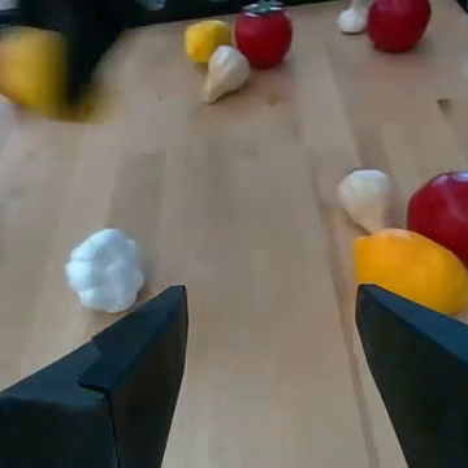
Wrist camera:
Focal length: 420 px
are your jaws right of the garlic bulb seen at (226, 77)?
yes
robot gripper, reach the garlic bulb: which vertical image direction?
up
